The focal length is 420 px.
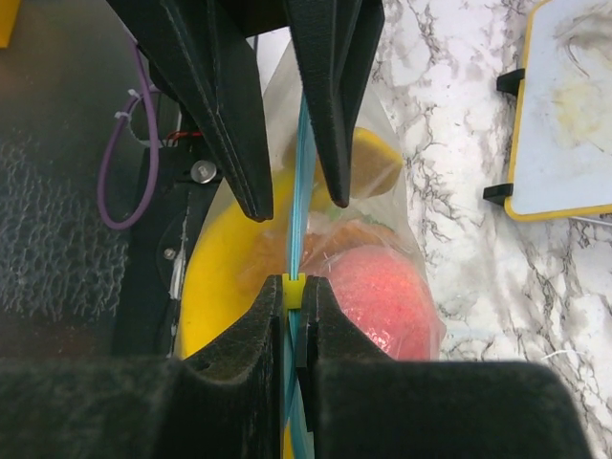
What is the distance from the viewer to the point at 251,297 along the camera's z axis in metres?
0.19

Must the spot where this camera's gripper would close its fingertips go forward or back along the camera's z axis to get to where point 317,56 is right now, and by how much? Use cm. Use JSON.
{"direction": "back", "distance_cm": 3.6}

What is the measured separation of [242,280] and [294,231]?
0.199 ft

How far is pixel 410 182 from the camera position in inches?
17.85

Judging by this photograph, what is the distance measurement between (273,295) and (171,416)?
0.285 ft

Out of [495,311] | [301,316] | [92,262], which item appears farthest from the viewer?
[92,262]

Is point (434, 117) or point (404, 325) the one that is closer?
point (404, 325)

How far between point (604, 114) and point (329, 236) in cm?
34.8

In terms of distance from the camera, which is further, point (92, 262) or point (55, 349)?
point (92, 262)

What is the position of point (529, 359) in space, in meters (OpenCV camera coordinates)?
(0.208, 0.121, 0.376)

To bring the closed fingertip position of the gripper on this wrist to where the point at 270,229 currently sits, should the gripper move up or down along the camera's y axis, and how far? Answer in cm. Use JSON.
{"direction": "up", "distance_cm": 1.9}

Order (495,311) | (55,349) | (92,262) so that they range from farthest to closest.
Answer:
(92,262), (55,349), (495,311)

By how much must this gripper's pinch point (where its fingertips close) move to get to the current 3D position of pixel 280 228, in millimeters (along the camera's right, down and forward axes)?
(-9, -20, 40)

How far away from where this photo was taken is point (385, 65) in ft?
1.69

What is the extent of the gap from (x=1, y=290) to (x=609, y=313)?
0.62m

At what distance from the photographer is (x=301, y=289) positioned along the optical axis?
131 mm

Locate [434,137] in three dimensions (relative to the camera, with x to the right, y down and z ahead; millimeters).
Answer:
(148, -106, 471)

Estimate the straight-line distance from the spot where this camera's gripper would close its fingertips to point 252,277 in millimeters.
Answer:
49

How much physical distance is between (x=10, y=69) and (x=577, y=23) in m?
0.71

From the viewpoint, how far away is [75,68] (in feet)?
1.84

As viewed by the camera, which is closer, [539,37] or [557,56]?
[557,56]

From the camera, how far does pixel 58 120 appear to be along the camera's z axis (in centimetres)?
52.9

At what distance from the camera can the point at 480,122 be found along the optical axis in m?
0.47

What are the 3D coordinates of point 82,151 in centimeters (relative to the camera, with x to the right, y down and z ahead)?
(-27.0, -9.4, 50.8)

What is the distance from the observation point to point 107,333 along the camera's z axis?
42.2 cm

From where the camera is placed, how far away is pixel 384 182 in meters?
0.19

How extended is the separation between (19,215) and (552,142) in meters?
0.58
